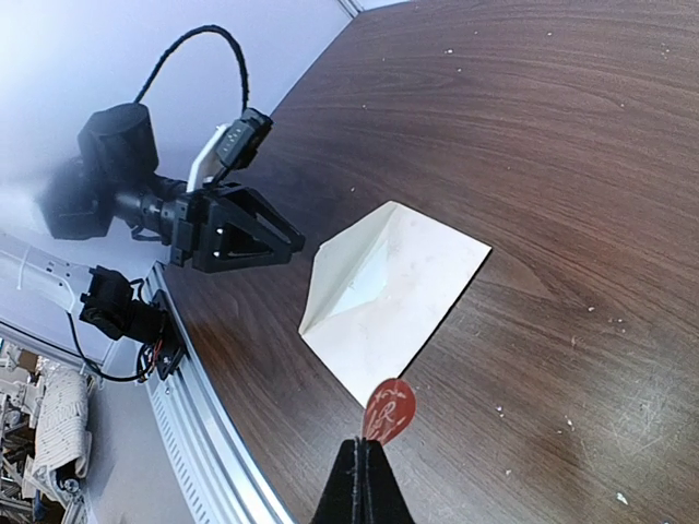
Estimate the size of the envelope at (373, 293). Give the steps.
Actual size ≈ 16.1 cm
Endpoints: (324, 362), (428, 217)
Size in the image = √((428 - 324)² + (362 - 217)²) = 178 px
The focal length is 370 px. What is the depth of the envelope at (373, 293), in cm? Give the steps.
Distance = focal length × actual size / size in the image = 370 × 16.1 / 178 = 33.5 cm
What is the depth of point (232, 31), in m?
0.618
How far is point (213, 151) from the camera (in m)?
0.299
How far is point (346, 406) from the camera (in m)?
0.291
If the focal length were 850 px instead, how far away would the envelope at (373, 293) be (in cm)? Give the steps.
Distance = focal length × actual size / size in the image = 850 × 16.1 / 178 = 76.9 cm
